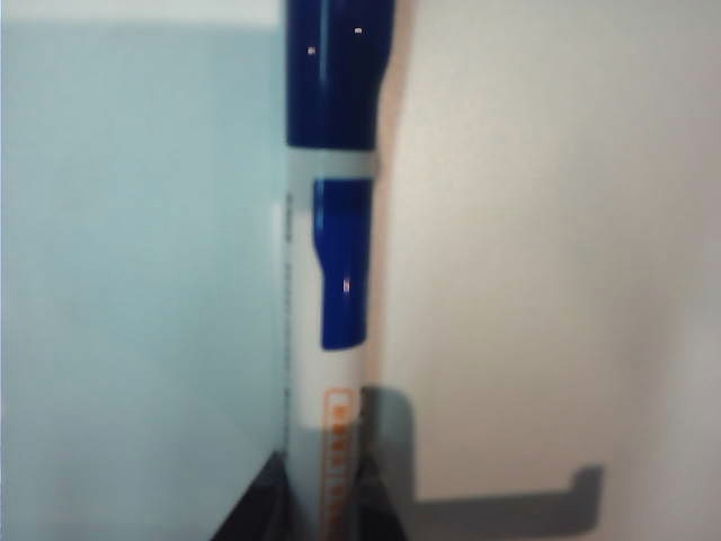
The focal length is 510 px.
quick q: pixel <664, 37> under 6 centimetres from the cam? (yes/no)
No
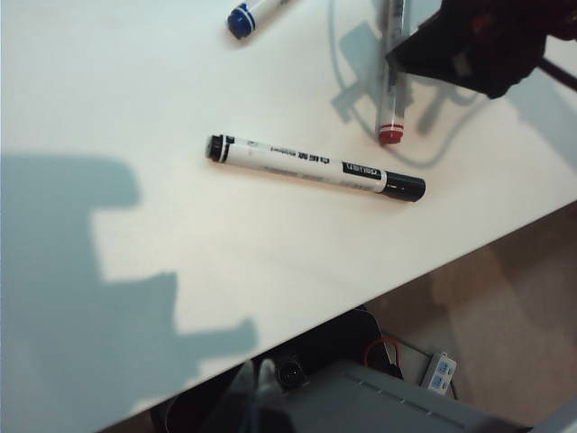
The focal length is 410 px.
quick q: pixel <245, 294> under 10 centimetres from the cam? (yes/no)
No
